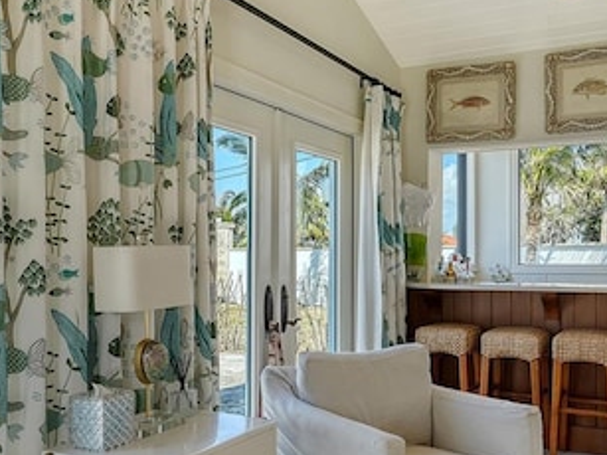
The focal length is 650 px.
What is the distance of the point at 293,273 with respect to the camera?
348cm

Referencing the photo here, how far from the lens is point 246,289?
3.18m

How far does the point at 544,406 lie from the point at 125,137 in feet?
9.99

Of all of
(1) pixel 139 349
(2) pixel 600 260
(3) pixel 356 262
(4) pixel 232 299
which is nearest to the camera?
(1) pixel 139 349

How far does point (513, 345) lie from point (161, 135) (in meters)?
2.44

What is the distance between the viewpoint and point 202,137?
2595 millimetres

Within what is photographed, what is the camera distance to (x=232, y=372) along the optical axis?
3096mm

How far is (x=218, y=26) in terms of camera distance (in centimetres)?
292

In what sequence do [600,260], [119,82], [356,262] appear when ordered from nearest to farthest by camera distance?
[119,82]
[356,262]
[600,260]

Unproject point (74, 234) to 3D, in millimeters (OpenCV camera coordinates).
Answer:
(-681, 25, 2024)

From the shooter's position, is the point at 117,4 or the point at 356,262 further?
the point at 356,262

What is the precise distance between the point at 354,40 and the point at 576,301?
7.07 feet

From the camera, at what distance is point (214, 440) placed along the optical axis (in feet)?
6.25

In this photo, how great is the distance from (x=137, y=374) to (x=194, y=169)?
0.85m

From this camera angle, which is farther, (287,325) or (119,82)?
(287,325)

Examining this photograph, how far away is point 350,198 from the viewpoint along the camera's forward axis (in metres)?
4.09

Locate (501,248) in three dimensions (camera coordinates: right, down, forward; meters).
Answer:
(2.02, 0.21, 6.50)

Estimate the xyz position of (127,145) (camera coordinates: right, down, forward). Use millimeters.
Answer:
(-592, -275, 2302)

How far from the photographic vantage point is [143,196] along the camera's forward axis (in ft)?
7.58

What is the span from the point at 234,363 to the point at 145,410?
1018 millimetres

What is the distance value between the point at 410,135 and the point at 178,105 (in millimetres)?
2536

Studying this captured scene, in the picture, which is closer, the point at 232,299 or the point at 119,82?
the point at 119,82

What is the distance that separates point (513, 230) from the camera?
21.1ft
